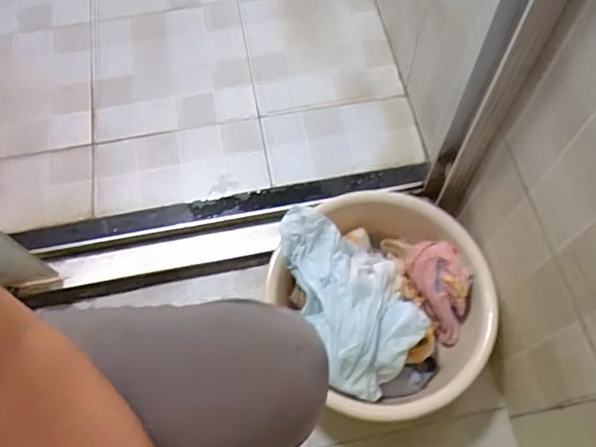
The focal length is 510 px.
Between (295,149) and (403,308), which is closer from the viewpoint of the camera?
(403,308)

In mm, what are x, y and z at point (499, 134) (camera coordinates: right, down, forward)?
(255, -113, 632)

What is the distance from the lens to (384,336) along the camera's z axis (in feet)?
2.224

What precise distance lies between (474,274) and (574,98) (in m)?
0.322

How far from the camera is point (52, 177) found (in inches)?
35.40

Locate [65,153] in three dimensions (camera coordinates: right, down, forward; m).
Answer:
(-0.406, -0.123, 0.916)

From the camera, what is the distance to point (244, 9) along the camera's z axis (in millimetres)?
1074

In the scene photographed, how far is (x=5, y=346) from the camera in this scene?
30.6 cm

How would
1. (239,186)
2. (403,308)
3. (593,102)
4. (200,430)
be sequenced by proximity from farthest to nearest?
(239,186)
(403,308)
(593,102)
(200,430)

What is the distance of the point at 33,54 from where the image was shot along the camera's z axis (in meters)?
1.022

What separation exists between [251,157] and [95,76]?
1.214 feet

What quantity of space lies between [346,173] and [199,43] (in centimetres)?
39.0

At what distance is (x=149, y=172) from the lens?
91.1cm

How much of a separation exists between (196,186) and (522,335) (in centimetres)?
56.3

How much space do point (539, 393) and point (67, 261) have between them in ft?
2.343

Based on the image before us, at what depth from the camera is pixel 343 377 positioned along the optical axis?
0.676 m

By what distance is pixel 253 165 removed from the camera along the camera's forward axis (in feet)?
2.934

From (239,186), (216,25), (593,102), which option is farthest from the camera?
(216,25)

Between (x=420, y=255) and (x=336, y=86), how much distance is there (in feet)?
1.280

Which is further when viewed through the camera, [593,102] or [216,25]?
[216,25]

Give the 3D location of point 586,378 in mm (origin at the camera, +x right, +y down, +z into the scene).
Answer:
(307, 165, 530)

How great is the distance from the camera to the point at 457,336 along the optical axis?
75.7 cm

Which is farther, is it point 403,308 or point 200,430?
point 403,308
